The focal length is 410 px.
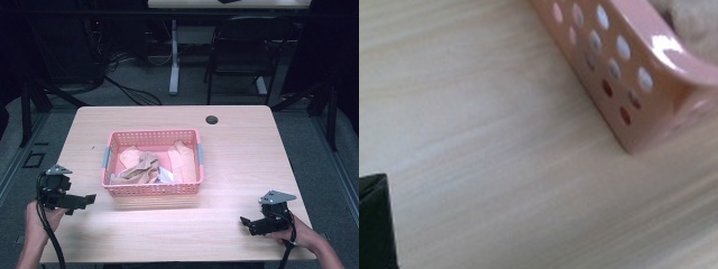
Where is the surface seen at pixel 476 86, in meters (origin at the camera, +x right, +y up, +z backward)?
(-0.031, 0.023, -0.204)

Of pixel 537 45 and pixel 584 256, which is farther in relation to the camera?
pixel 537 45

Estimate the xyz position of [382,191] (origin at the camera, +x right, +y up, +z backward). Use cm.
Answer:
(-3.2, -1.2, -8.4)

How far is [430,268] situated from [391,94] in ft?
0.28

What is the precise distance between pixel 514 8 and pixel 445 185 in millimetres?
104

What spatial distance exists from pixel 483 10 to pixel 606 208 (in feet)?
0.40

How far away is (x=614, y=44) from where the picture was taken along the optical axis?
0.16 meters

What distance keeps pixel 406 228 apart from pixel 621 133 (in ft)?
0.34

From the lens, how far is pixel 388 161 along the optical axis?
185mm

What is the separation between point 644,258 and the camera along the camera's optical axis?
0.576 feet

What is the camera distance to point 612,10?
0.13 meters

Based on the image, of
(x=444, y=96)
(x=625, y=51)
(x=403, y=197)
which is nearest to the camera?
(x=625, y=51)

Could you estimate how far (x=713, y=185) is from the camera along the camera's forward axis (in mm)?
192

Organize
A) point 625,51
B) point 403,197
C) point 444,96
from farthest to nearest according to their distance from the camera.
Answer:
point 444,96 → point 403,197 → point 625,51

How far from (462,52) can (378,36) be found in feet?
0.14

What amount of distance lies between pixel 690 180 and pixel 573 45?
0.09 meters

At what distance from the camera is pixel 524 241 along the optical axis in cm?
17.5

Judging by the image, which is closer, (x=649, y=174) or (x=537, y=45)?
(x=649, y=174)

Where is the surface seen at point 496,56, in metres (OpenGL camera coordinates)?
(-0.021, 0.039, -0.212)

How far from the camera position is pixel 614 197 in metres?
0.19

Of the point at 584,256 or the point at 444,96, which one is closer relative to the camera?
the point at 584,256

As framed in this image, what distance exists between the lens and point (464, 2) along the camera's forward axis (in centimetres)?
22.4

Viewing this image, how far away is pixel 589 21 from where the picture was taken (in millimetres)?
170
